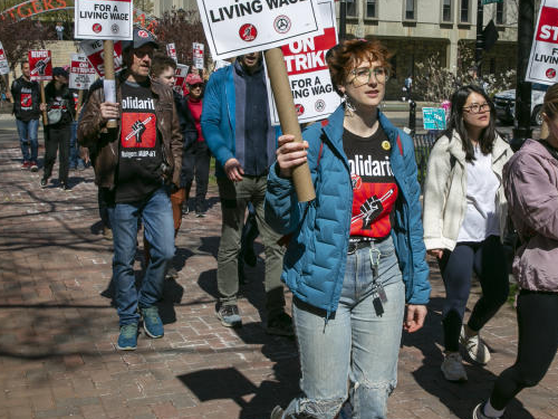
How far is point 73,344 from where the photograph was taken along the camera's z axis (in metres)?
6.26

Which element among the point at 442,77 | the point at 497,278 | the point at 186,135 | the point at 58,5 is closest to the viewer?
the point at 497,278

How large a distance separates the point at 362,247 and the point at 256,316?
3406 mm

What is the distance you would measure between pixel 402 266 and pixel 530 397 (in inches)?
77.7

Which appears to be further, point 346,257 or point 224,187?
point 224,187

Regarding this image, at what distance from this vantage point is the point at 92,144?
588cm

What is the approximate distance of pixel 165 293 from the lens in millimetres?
7629

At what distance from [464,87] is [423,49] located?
2106 inches

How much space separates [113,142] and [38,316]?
6.21 ft

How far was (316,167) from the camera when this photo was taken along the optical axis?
3604mm

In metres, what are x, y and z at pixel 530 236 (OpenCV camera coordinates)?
(1.22, 0.13, 3.98)

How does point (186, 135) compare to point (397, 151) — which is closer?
point (397, 151)

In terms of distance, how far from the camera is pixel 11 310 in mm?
7167

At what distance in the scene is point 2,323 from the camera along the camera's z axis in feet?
22.3

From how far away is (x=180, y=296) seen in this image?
24.7 ft

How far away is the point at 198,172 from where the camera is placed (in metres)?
11.7

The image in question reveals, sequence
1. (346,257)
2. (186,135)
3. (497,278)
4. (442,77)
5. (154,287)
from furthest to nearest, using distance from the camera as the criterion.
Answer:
1. (442,77)
2. (186,135)
3. (154,287)
4. (497,278)
5. (346,257)

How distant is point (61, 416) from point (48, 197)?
28.1ft

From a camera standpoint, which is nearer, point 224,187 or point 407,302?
point 407,302

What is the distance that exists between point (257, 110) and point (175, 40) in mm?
45595

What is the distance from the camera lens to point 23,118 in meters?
15.9

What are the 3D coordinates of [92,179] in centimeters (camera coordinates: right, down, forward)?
(-328, -54, 1512)

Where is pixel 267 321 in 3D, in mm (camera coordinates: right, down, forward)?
(-86, 868, 6571)
